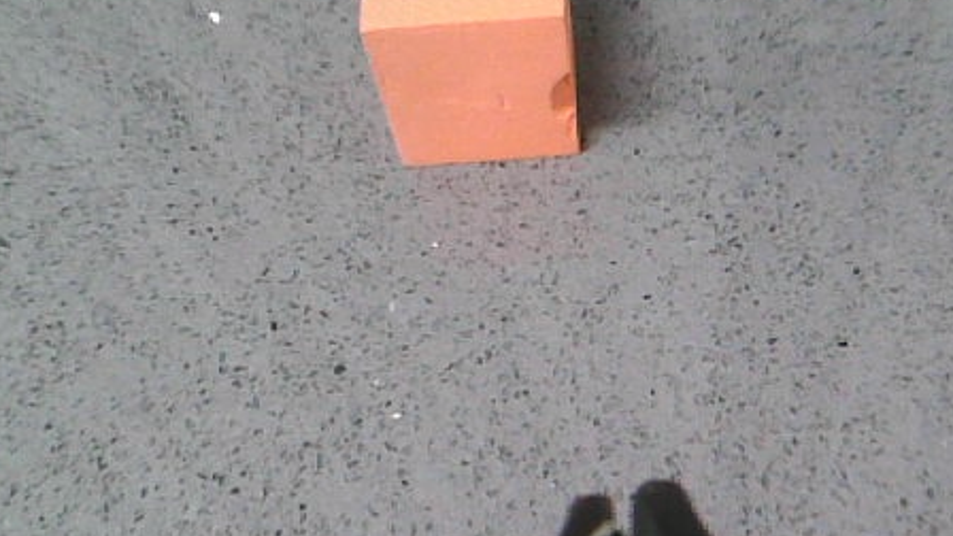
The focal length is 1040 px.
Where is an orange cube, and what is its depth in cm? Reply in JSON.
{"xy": [473, 22], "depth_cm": 30.0}
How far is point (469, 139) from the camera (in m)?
0.342
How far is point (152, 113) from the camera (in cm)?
37.2
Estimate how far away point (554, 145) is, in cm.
34.8
